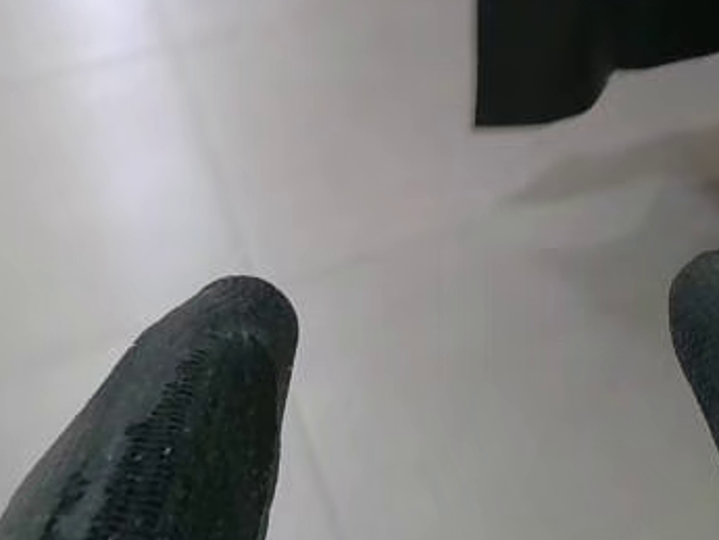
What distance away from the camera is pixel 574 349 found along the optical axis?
2.825ft

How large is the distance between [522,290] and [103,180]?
0.505 metres

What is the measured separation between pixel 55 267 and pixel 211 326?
3.022 ft

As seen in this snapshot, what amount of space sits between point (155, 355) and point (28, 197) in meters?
1.003

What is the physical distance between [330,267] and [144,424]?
33.72 inches

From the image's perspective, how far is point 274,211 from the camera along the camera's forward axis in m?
0.979

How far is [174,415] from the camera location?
0.237 feet

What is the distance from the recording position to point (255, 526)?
8.5 centimetres

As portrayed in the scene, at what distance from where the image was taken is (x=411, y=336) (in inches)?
34.59

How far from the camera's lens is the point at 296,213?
975 mm

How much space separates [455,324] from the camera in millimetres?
883

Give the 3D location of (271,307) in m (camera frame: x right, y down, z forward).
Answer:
(-0.010, 0.004, 0.097)

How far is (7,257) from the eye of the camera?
37.90 inches

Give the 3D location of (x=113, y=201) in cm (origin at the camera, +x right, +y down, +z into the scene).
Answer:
(-28.1, -8.1, 100.0)

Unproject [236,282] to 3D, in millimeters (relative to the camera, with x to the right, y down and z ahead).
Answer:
(-14, 1, 97)

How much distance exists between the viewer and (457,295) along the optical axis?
35.46 inches

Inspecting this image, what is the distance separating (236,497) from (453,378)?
78.9 cm
